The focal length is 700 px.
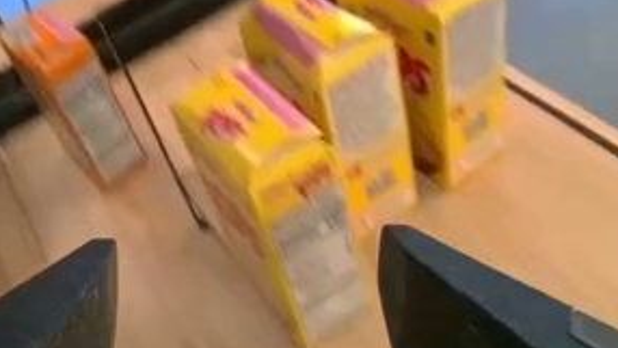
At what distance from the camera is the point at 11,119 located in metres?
0.595

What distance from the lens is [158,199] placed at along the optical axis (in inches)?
19.98

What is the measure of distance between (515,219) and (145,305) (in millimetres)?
228

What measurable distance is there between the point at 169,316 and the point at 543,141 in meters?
0.244

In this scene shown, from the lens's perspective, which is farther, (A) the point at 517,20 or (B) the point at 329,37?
(A) the point at 517,20

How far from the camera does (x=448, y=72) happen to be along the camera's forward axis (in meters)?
0.347

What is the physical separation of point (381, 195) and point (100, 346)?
0.981 feet

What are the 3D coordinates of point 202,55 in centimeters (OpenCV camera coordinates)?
(-9.6, -10.6, 61.4)

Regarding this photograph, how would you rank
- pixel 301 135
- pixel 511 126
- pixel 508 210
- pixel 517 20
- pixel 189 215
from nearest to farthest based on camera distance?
pixel 301 135 → pixel 508 210 → pixel 511 126 → pixel 189 215 → pixel 517 20

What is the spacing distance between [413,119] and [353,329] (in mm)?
115

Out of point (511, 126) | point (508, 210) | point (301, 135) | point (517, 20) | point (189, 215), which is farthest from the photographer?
point (517, 20)

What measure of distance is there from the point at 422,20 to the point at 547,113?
0.527 feet

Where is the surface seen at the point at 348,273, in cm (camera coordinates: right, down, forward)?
(1.7, 4.7, 34.6)

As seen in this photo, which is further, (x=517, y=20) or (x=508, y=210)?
(x=517, y=20)

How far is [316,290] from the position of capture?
341mm

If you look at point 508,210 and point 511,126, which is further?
point 511,126

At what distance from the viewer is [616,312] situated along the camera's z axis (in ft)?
1.149

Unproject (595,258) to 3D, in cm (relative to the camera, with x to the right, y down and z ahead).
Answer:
(13.5, 4.0, 36.9)

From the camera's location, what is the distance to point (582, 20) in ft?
6.158

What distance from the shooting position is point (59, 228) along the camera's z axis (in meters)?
0.506

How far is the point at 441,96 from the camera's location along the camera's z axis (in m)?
0.357

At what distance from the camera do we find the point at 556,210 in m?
0.391

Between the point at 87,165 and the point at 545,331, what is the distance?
1.563 feet
